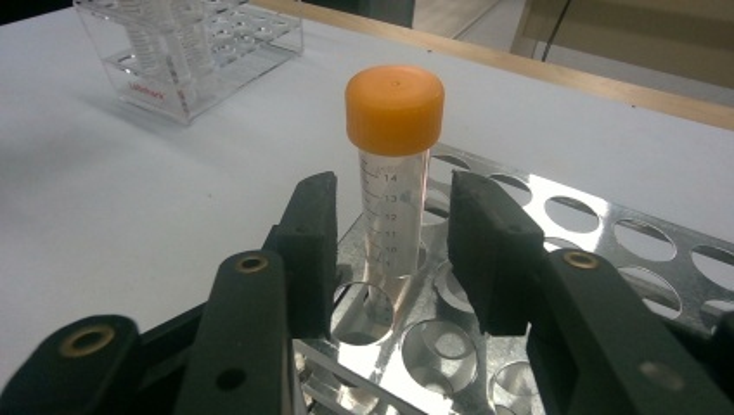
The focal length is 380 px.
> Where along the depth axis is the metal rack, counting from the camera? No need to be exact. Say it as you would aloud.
thirteen centimetres
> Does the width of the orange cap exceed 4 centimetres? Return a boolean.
false
